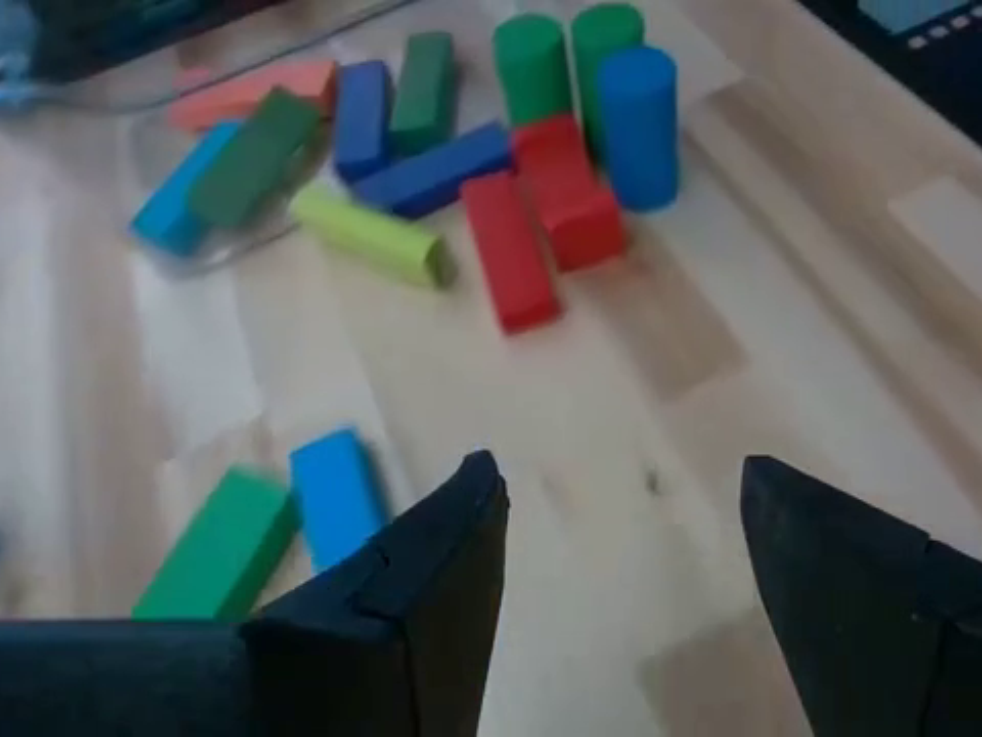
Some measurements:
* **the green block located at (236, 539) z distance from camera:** 22.1 centimetres
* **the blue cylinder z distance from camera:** 24.3 centimetres
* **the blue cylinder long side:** 6.4 centimetres
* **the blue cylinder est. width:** 2.9 centimetres
